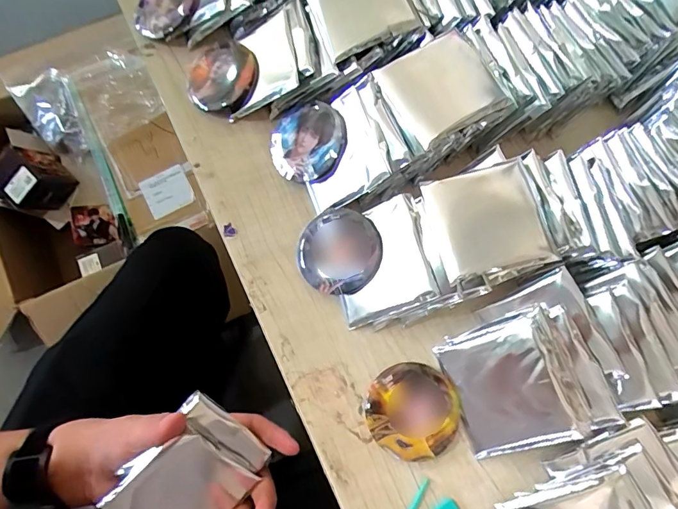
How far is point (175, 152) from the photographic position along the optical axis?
39.99 inches

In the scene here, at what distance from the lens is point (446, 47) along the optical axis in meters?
0.401

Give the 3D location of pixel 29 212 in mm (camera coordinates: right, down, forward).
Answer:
(-698, -95, 1018)

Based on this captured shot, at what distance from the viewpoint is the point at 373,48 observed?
0.408 meters

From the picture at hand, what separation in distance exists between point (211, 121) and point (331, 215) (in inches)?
6.15

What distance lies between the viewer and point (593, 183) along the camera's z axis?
35.6 cm

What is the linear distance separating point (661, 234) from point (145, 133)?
3.271 ft

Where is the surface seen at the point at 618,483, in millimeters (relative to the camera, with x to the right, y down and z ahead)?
(192, 158, 310)

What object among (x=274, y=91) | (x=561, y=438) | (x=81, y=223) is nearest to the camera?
(x=561, y=438)

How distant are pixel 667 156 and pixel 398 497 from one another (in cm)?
33.8

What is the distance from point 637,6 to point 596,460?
1.285 ft

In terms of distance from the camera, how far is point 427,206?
0.377m

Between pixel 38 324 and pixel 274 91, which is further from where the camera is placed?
pixel 38 324

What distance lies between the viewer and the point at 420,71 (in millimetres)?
414

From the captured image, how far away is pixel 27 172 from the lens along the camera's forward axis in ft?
3.095

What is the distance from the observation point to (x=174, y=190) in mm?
979

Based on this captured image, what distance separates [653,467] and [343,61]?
1.323 feet

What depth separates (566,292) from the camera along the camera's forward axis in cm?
34.5

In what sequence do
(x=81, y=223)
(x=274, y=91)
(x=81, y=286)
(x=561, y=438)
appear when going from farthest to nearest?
1. (x=81, y=223)
2. (x=81, y=286)
3. (x=274, y=91)
4. (x=561, y=438)

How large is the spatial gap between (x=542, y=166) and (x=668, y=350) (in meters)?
0.166

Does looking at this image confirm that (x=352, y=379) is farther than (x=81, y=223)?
No

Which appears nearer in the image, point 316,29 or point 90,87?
point 316,29

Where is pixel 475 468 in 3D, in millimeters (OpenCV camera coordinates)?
(106, 166, 349)
